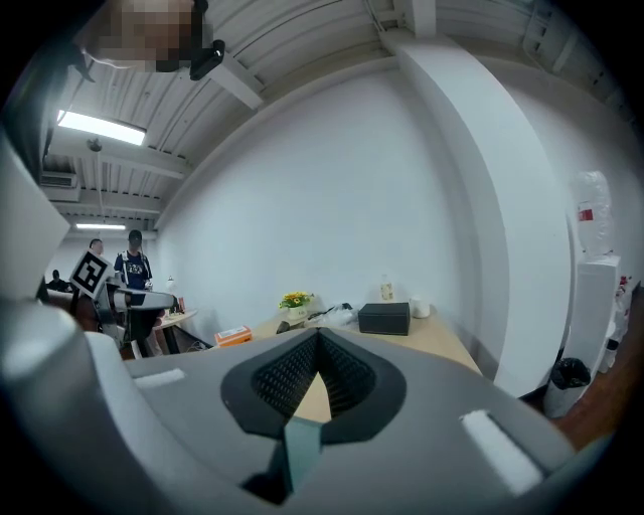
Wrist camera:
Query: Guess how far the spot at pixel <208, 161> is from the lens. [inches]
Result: 58.2 in.
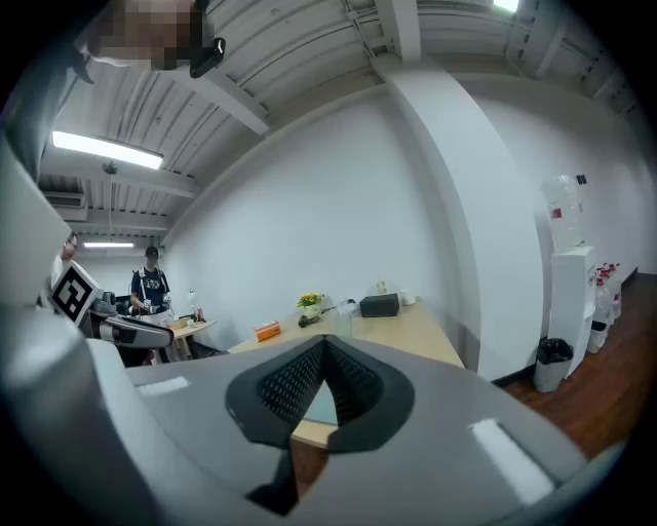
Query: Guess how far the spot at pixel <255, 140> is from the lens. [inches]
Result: 51.2 in.
